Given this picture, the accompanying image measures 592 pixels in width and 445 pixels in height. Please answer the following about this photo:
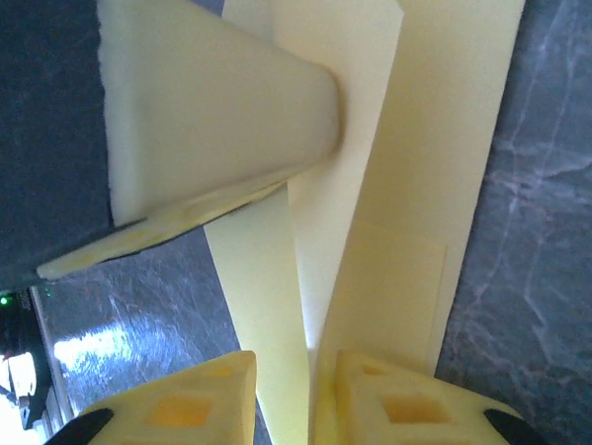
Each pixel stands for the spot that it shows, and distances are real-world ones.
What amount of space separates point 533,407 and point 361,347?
3.7 centimetres

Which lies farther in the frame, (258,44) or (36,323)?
(36,323)

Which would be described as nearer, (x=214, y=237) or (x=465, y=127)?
(x=465, y=127)

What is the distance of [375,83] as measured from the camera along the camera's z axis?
8.8 centimetres

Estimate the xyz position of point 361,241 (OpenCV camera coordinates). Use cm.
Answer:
(1.6, 0.5, 9.4)

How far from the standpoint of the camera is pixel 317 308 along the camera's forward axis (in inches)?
3.99

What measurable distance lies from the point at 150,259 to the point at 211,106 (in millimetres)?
137

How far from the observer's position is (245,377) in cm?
7.7

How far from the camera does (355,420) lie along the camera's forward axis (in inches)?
2.60

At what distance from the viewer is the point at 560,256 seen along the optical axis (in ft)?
0.221

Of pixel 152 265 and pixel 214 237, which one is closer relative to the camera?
pixel 214 237

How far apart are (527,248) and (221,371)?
64 mm

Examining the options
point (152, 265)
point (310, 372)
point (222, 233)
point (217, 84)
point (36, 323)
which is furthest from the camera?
point (36, 323)

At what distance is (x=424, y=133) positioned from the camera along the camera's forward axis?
3.25 inches

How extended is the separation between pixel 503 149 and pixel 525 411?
49 mm

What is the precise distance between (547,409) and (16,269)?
92 millimetres

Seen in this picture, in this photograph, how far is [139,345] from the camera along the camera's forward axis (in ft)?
0.612

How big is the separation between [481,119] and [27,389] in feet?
1.313

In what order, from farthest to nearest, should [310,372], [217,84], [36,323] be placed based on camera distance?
1. [36,323]
2. [310,372]
3. [217,84]

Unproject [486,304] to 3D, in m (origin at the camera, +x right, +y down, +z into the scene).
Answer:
(0.038, 0.016, 0.076)

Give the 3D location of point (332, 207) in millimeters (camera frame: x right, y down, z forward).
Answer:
(9, -4, 98)

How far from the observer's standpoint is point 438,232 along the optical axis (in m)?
0.081

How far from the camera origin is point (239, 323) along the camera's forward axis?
5.14 inches
